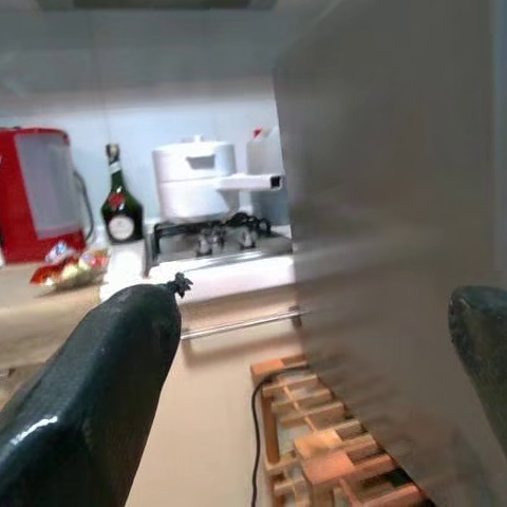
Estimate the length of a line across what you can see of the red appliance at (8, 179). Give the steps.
True size ≈ 26.5 cm
Edges: (2, 128), (18, 260)
Size in pixels = √((18 − 2)² + (260 − 128)²) = 133 px
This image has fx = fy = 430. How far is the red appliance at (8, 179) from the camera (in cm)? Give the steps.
Depth = focal length × true size / size in pixels = 430 × 26.5 / 133 = 85.7 cm
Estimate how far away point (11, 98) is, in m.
1.008
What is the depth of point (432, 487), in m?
0.396
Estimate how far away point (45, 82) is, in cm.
102.3
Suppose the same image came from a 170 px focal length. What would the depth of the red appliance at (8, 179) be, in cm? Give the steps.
Depth = focal length × true size / size in pixels = 170 × 26.5 / 133 = 33.9 cm
